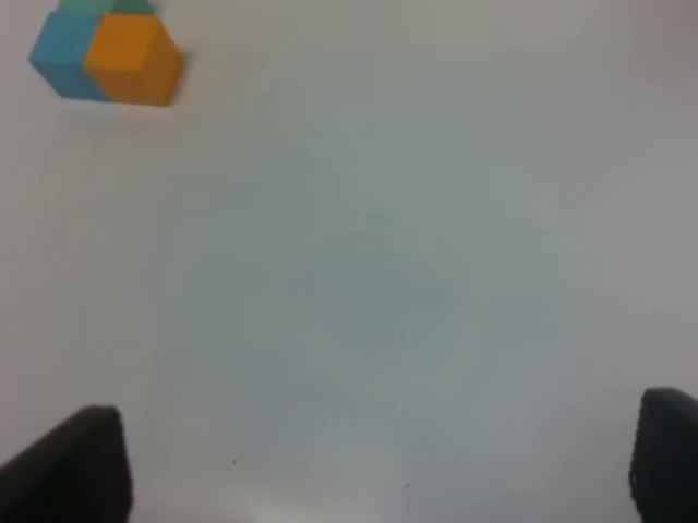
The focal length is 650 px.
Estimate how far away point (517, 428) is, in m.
0.324
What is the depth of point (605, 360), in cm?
33.0
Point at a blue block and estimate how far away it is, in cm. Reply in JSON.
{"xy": [61, 46], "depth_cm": 42.3}
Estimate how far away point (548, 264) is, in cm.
35.6
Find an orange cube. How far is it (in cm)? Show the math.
Location: (134, 60)
Endpoints: (86, 55), (182, 62)
Size in the image = √((182 − 86)² + (62 − 55)²) = 96 px
Physical size ≈ 6.3 cm
Distance from the camera = focal length × physical size / size in the image = 650 × 6.3 / 96 = 42.7 cm
